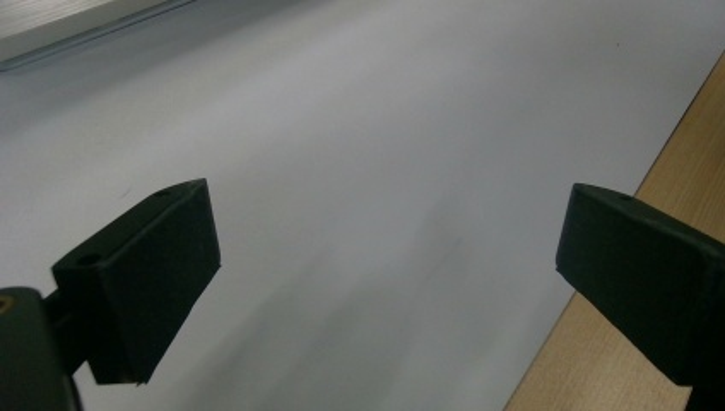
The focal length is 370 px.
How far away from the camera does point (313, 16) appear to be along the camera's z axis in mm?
223

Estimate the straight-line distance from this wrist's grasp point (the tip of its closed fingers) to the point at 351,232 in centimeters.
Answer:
3.6

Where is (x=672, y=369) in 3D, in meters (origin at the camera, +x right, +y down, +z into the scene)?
(0.054, 0.028, 0.064)

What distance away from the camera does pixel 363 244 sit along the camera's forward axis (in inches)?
5.62

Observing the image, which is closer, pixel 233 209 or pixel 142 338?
pixel 142 338

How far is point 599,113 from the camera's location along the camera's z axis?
0.20 metres

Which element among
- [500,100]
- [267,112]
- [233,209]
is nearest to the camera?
[233,209]

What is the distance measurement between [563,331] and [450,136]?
9.6 cm

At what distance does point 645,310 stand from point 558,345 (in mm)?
69

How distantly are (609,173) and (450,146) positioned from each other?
0.256 feet

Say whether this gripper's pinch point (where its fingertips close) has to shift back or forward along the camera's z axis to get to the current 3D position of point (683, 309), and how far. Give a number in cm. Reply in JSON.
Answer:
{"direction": "back", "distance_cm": 5.0}

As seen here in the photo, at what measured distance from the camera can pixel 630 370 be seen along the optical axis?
127mm

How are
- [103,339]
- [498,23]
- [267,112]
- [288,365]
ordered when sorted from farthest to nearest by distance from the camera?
1. [498,23]
2. [267,112]
3. [288,365]
4. [103,339]

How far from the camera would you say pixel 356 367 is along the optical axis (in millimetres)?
118

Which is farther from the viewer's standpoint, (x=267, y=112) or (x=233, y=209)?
(x=267, y=112)

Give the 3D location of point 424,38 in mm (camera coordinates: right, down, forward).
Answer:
(38, -99, 221)

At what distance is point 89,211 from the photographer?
0.14m

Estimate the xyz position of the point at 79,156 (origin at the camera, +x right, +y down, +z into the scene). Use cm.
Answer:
(-11.7, -2.0, 15.2)

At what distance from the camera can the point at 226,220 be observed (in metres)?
0.14

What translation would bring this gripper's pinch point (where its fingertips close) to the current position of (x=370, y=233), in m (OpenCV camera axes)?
(-0.007, 0.005, 0.033)

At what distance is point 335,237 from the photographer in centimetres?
14.3

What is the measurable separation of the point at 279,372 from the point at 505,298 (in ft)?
0.27

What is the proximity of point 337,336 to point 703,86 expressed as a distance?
0.28m

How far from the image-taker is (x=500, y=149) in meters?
0.18

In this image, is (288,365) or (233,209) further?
(233,209)

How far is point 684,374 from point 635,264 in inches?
0.76

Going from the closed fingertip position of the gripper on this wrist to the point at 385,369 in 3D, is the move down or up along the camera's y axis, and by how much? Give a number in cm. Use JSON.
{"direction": "down", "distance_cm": 4.6}
